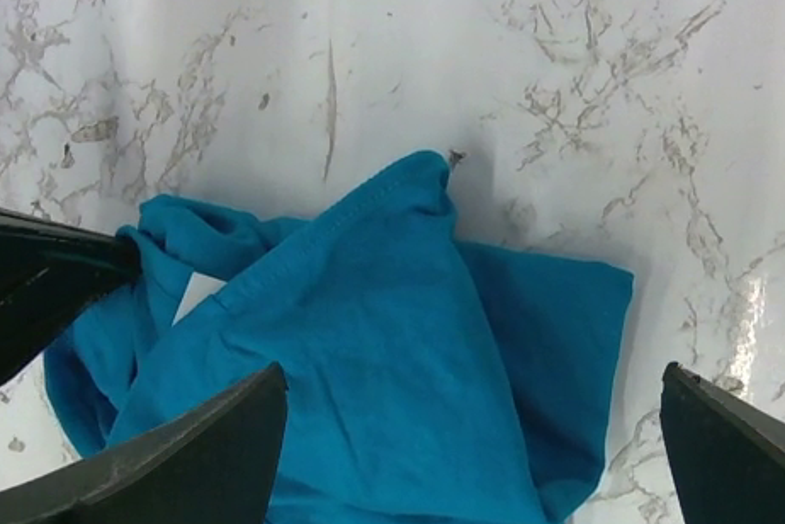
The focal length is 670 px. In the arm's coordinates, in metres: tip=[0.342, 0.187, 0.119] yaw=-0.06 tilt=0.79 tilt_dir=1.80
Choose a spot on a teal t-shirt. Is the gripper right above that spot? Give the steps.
Teal t-shirt: pixel (400, 444)
Where the gripper would land: (541, 325)
Gap right in the image ≈ -0.040 m
Gap up in the image ≈ -0.035 m
Image right, in the arm's axes = (cos(yaw), sin(yaw)) = (cos(-0.06), sin(-0.06)) = (0.998, -0.060)
Image up, in the arm's axes = (-sin(yaw), cos(yaw)) = (0.060, 0.998)
Move = gap right × image right + gap up × image up = -0.040 × (0.998, -0.060) + (-0.035) × (0.060, 0.998) = (-0.042, -0.033) m
Goal = tip + move = (0.342, 0.187) + (-0.042, -0.033) = (0.300, 0.154) m
Distance to move = √((-0.042)² + (-0.033)²) = 0.053 m
Lined up (within 0.02 m)? 0.053 ≥ 0.02, so no
